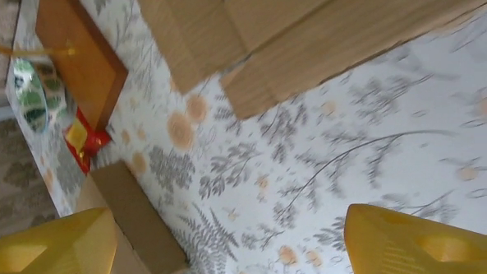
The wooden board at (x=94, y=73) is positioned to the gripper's left.
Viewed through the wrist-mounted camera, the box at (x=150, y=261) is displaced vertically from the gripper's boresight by 0.252 m down.
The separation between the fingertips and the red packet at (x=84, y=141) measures 0.427 m.
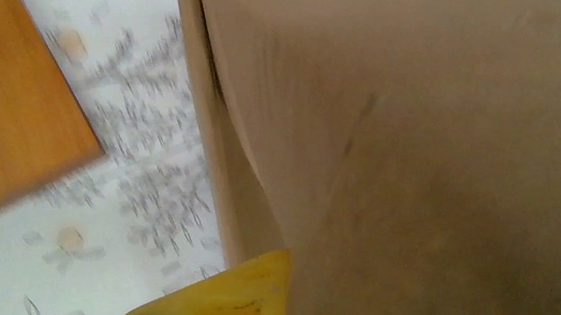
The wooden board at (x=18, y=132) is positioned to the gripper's left.
